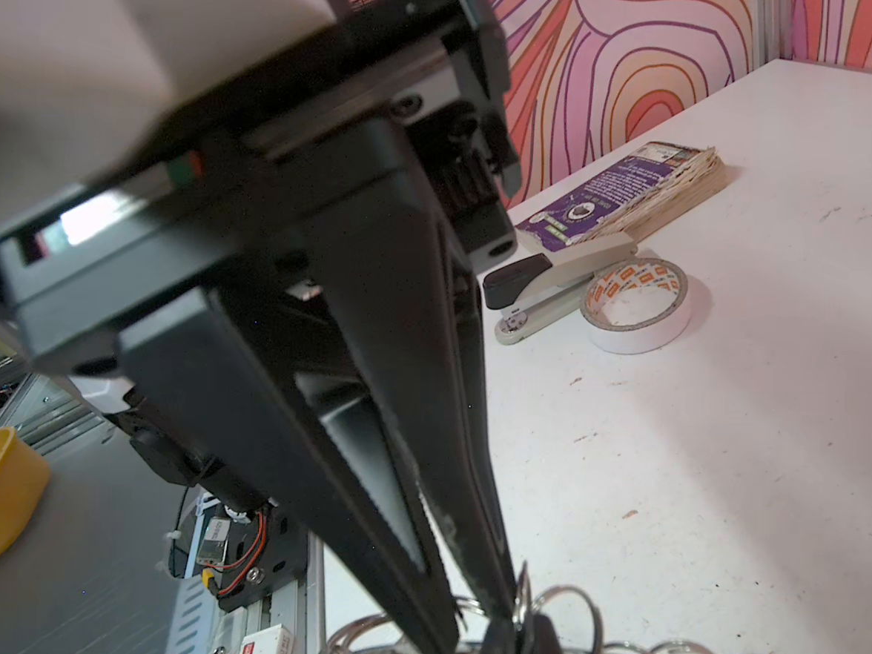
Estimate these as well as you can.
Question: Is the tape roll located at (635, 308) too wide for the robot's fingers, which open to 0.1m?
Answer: no

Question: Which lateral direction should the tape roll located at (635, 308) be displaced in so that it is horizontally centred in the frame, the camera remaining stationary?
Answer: left

